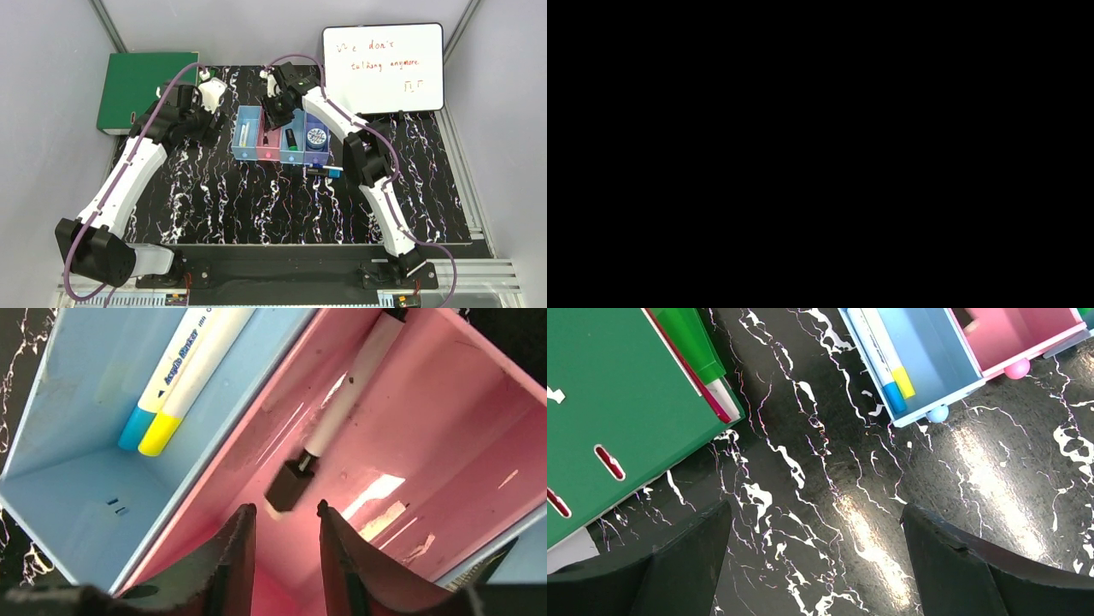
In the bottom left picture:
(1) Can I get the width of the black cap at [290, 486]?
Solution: 1.7cm, roughly.
